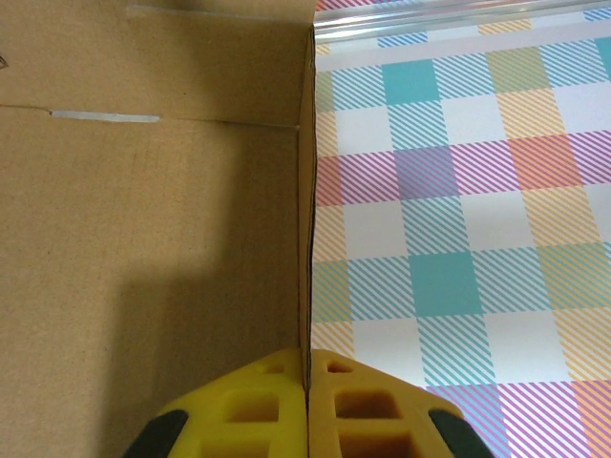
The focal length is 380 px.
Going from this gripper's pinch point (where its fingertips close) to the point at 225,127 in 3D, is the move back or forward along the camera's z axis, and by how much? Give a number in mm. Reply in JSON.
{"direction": "forward", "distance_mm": 52}

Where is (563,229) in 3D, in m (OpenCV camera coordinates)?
(0.373, -0.001, 0.528)

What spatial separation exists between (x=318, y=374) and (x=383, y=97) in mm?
633

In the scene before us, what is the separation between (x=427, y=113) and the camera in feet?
2.026

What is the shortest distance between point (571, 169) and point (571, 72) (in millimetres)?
178

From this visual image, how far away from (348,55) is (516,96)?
29.2 cm

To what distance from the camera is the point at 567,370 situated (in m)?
0.470

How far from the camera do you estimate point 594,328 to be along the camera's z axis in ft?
1.580

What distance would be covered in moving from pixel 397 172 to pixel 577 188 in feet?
0.849

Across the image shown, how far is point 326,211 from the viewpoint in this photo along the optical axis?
22.67 inches

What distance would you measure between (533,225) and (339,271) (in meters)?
0.287

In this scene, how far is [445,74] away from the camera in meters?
0.639

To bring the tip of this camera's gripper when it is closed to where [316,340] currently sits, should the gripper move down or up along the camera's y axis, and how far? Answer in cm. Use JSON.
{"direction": "down", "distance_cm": 11.5}

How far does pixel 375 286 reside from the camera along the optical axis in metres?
0.530

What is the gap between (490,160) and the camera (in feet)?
1.890

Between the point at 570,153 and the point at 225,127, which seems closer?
the point at 225,127

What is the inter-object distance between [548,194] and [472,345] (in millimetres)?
254

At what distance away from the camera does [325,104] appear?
645 mm

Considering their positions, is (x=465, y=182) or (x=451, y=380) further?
(x=465, y=182)

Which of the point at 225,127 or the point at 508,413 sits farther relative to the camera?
the point at 508,413

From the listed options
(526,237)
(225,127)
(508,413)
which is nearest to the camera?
(225,127)

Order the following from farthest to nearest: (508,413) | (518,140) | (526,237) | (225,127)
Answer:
1. (518,140)
2. (526,237)
3. (508,413)
4. (225,127)

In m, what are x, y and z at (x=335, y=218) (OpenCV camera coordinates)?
(0.052, -0.017, 0.571)

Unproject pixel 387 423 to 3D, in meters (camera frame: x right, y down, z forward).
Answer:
(0.014, 0.031, 0.060)

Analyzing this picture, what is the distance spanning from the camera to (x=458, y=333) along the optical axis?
49.8 centimetres

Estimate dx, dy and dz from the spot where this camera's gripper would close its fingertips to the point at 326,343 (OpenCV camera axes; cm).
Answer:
(3.4, 11.9, 41.6)

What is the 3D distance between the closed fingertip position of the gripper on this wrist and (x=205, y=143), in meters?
0.094
